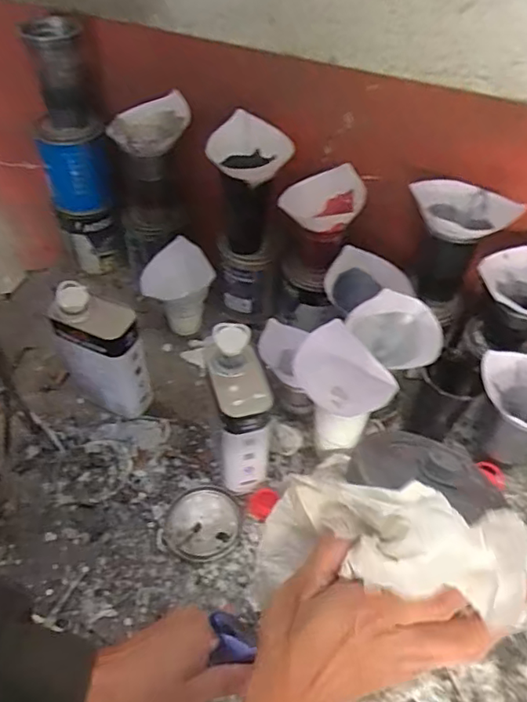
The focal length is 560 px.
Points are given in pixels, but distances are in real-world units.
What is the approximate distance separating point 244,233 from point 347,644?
64.0 cm

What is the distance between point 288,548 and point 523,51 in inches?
22.88

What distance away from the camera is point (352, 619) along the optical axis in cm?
31.8

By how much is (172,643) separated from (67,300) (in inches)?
17.55

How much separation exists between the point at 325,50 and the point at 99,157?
1.172 ft

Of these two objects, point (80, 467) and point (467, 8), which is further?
point (80, 467)

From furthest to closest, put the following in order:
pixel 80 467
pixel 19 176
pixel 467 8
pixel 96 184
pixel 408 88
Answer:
pixel 19 176 > pixel 96 184 > pixel 80 467 > pixel 408 88 > pixel 467 8

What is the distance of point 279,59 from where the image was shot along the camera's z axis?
72.0 centimetres

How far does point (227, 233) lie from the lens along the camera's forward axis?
0.864 m

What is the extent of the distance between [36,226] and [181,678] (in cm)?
96.6

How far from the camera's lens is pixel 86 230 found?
0.957 meters

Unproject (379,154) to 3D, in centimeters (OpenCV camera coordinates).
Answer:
(16.0, -27.1, 77.6)

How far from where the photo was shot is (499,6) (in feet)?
1.942

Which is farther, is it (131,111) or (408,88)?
(131,111)

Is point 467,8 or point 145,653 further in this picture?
point 467,8

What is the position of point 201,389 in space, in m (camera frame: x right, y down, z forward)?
(-0.096, 0.060, 0.864)

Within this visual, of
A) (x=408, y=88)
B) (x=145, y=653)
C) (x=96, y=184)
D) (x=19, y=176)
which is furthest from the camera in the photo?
(x=19, y=176)

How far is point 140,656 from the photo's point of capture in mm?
411

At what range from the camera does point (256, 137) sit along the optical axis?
0.788 m

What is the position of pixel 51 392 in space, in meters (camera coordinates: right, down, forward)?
(-0.320, 0.062, 0.850)

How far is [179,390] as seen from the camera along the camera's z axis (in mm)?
858

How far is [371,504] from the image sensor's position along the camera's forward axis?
0.311 metres

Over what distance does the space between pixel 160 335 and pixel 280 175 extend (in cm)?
33.0
